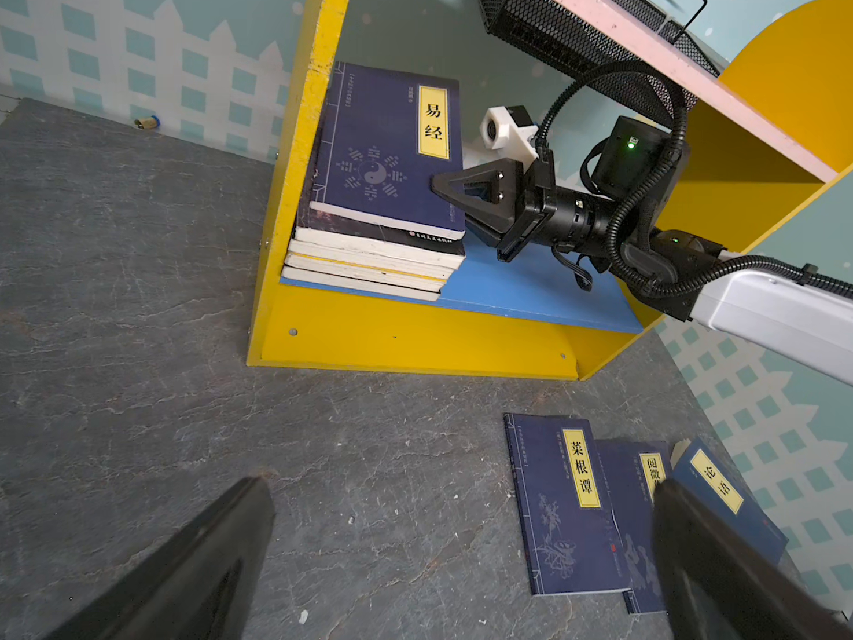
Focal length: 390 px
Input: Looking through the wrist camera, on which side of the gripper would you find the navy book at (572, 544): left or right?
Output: Right
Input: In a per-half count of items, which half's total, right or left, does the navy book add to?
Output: Right
